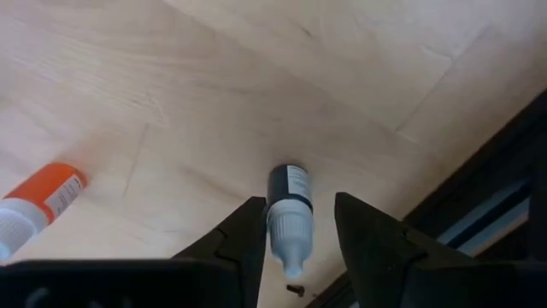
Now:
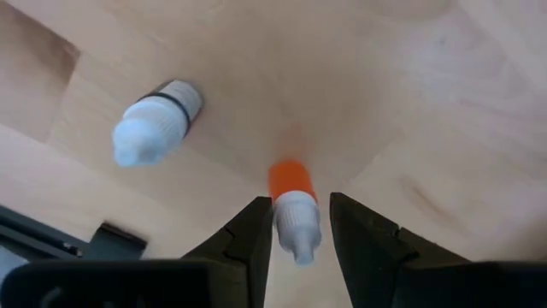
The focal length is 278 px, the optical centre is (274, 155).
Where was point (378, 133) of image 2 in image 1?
[134, 114]
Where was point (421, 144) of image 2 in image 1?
[186, 121]
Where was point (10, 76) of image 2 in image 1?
out of view
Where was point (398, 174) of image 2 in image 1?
[181, 154]
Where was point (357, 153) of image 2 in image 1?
[127, 137]
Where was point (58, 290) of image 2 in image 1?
on the gripper
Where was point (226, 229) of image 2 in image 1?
on the gripper
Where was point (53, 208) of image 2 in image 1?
out of view
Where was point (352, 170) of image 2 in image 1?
[132, 154]
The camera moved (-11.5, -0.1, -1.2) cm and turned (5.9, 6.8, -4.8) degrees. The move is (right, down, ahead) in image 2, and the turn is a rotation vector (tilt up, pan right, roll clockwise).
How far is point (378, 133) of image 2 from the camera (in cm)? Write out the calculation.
In image 1: (134, 114)
Lens distortion: small
Corrected for the turn = (134, 114) rotated by (-5.9, -6.8, 4.8) degrees = (95, 127)
Parallax in x = 95 − 378 = -283 px
Pixels from centre = 95 − 274 = -179 px
Depth = (focal length × move right − pixels from centre × move ahead) / parallax = (278 × (-11.5) − (-179) × (-1.2)) / (-283) = (-3197 − 214.8) / (-283) = -3411.8 / (-283) = 12.1 cm
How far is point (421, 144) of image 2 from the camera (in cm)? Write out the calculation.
In image 1: (186, 121)
Lens distortion: small
Corrected for the turn = (186, 121) rotated by (-5.9, -6.8, 4.8) degrees = (151, 140)
Parallax in x = 151 − 421 = -270 px
Pixels from centre = 151 − 274 = -123 px
Depth = (focal length × move right − pixels from centre × move ahead) / parallax = (278 × (-11.5) − (-123) × (-1.2)) / (-270) = (-3197 − 147.6) / (-270) = -3344.6 / (-270) = 12.4 cm
